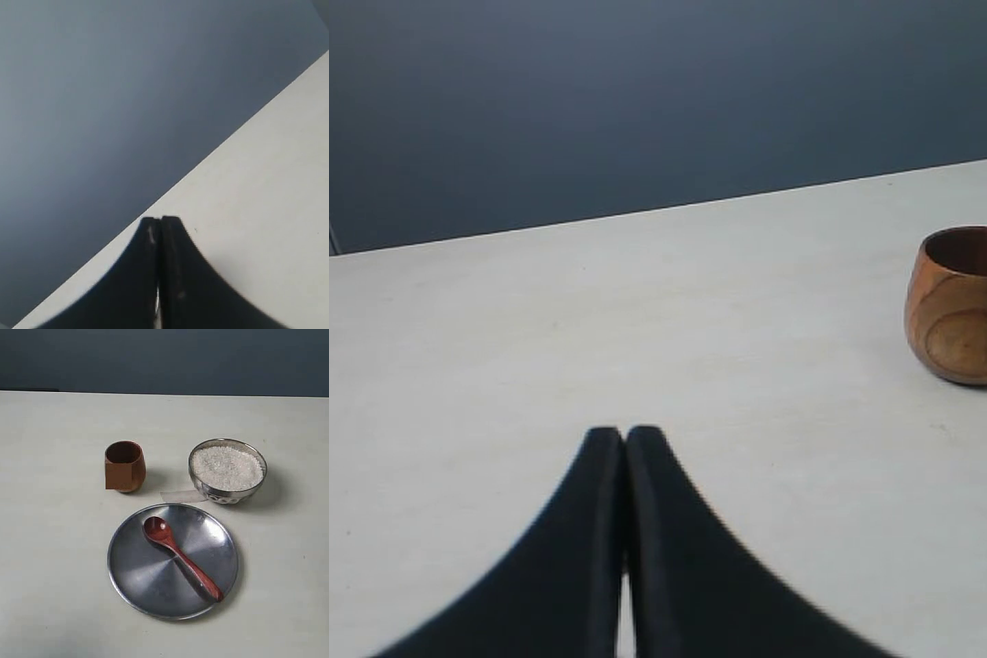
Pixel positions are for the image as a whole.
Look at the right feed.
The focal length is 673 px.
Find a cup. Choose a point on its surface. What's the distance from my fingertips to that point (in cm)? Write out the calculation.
Where the fingertips would meet: at (625, 478), depth ≈ 12.0 cm
Cup: at (979, 305), depth ≈ 36.4 cm
Ahead = object depth - fingertip depth = 36.4 - 12.0 = 24.4 cm
Right of the fingertips ≈ 19.3 cm
Down from the fingertips ≈ -2.8 cm
Straight-line distance = √(ahead² + right² + down²) = √(24.4² + 19.3² + (-2.8)²) = 31.2 cm
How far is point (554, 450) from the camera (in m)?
0.39
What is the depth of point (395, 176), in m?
0.92
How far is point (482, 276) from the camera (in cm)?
60.2
